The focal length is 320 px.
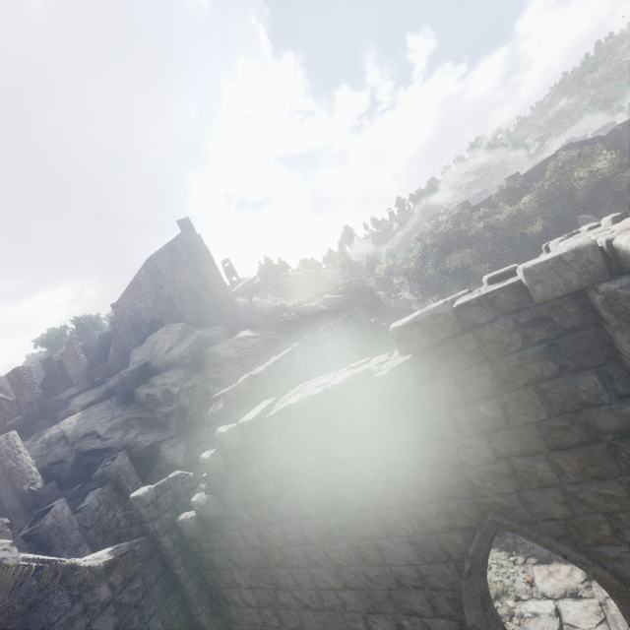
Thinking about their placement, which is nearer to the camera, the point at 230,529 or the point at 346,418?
the point at 346,418

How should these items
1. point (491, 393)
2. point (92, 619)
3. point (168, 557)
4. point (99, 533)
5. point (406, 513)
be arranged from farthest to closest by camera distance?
point (99, 533) → point (168, 557) → point (92, 619) → point (406, 513) → point (491, 393)

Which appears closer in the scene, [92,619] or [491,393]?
[491,393]

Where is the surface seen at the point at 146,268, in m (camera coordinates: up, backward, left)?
(4.65, -31.33, 16.79)

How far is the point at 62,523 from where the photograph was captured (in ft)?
43.0

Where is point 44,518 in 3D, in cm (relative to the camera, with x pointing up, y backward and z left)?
(-819, -1269, 1088)

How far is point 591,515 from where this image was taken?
3.62 m

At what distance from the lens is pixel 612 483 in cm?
347

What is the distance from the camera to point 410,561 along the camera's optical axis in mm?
4656

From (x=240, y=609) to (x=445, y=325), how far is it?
7.33 meters

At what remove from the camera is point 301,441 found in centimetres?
505

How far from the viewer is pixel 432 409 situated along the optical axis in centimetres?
410

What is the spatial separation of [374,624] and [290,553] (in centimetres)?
168

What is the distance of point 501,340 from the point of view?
141 inches

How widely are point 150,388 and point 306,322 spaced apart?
46.9 ft

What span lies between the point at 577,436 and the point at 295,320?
26.2 meters

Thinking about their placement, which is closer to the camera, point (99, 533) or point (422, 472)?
point (422, 472)

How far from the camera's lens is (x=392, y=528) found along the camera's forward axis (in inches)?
186

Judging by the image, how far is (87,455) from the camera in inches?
811

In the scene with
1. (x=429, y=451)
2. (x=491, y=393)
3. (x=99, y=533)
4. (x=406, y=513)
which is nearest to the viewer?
(x=491, y=393)

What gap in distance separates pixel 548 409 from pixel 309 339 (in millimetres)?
12161

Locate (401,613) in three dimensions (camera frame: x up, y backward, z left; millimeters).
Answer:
(-4638, -4891, -1337)

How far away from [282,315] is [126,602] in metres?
24.1
